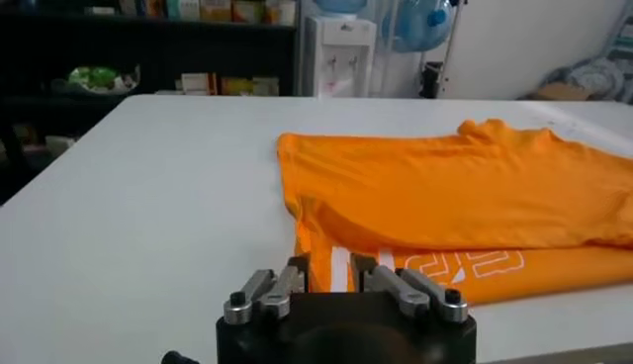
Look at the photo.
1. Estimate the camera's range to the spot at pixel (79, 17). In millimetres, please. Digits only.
1400
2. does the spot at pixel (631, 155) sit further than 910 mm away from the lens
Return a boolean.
false
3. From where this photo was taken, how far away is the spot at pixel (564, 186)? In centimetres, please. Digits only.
44.0
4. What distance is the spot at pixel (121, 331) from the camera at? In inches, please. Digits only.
8.8
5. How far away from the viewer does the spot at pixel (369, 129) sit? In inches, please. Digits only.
22.6
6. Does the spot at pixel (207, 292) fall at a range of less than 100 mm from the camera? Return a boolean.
false
